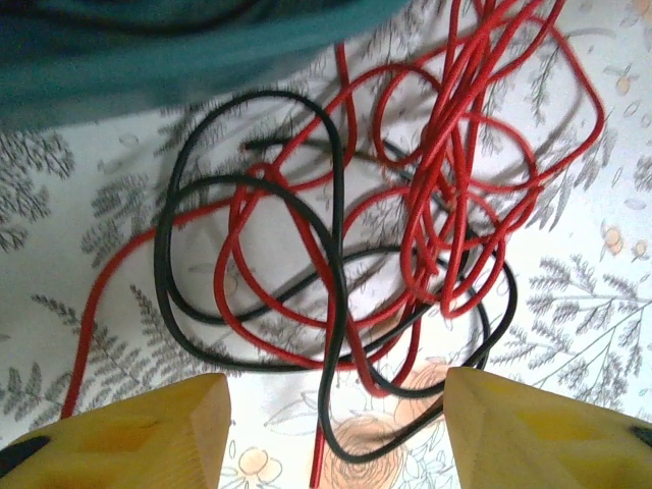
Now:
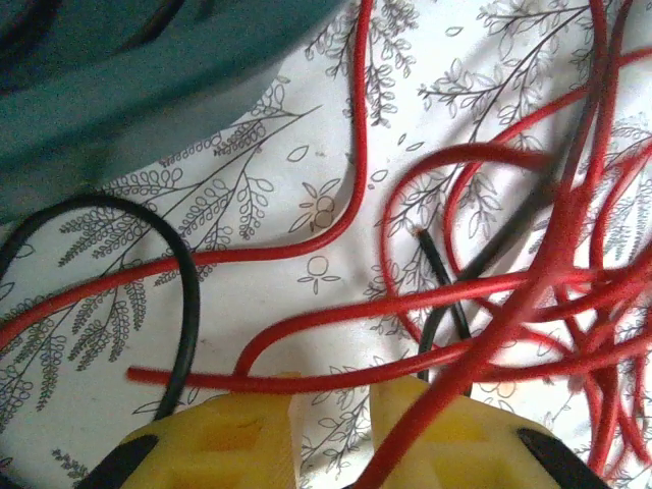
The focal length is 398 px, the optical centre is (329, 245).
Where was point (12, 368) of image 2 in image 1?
[111, 221]
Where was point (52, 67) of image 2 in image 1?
[172, 15]
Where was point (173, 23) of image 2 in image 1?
[258, 0]
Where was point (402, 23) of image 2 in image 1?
[414, 30]
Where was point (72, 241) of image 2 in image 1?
[165, 140]
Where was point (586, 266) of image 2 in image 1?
[518, 228]
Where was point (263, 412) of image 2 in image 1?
on the gripper
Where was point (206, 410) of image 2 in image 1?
on the gripper
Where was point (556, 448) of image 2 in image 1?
on the gripper
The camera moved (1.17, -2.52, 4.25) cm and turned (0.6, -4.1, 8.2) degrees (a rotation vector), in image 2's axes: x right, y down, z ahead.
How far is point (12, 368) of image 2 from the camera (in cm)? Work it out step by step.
In image 1: (111, 221)
Lens distortion: small
Without the rotation = (111, 221) rotated by (-0.6, 4.1, -8.2) degrees = (146, 254)
Disparity in x = 146 - 12 = 134 px
Pixels from centre = 146 - 329 = -183 px
Depth = (focal length * move right - pixels from centre * move ahead) / disparity = (398 * 1.17 - (-183) * 4.25) / 134 = (465.66 - (-777.75)) / 134 = 1243.41 / 134 = 9.3 cm
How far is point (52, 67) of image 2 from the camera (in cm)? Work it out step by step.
In image 1: (172, 15)
Lens distortion: small
Without the rotation = (172, 15) rotated by (-0.6, 4.1, -8.2) degrees = (175, 49)
Disparity in x = 175 - 52 = 123 px
Pixels from centre = 175 - 329 = -154 px
Depth = (focal length * move right - pixels from centre * move ahead) / disparity = (398 * 1.17 - (-154) * 4.25) / 123 = (465.66 - (-654.5)) / 123 = 1120.16 / 123 = 9.1 cm
